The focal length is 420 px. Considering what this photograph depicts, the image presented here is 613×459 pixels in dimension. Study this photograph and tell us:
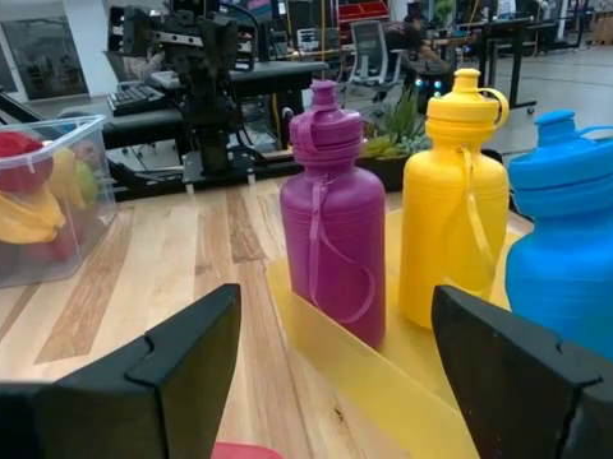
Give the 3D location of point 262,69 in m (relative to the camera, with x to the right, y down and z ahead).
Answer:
(-0.128, -0.464, 1.203)

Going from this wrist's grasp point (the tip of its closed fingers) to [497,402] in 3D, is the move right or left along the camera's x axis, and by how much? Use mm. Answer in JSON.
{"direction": "right", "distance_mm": 28}

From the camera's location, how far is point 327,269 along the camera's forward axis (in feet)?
0.91

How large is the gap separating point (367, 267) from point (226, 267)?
0.764 ft

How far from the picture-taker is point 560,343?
2.90 inches

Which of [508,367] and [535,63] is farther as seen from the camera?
[535,63]

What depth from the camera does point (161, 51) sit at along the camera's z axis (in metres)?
0.53

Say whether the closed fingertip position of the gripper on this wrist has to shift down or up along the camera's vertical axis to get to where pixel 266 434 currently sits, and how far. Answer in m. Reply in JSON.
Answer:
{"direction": "down", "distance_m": 0.115}

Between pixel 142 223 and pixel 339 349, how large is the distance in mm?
437

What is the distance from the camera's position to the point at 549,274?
0.19m

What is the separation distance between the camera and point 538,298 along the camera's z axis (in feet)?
0.66

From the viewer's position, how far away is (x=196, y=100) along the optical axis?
2.155 ft

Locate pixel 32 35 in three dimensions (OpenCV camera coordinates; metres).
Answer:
(-2.915, -2.071, 4.334)

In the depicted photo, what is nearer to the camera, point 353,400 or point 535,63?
point 353,400

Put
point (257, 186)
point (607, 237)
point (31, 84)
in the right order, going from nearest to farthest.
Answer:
point (607, 237) → point (257, 186) → point (31, 84)

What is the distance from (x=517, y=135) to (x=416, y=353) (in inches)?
158.61

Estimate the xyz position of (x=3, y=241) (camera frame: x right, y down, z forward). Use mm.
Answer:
(-332, 13, 444)

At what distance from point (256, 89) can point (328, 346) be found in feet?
3.42

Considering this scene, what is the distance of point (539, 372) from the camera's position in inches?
2.62

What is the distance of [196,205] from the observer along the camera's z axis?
0.65 m

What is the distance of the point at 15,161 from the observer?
39.5 centimetres

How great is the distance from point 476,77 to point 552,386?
10.40 inches

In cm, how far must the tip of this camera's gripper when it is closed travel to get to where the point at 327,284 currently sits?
17.2

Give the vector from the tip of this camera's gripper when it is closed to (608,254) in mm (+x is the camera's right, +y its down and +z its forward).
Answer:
(126, -8, 76)

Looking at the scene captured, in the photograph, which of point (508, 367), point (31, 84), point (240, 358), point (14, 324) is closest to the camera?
point (508, 367)

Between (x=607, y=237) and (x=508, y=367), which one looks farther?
(x=607, y=237)

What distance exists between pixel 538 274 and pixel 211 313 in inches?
6.73
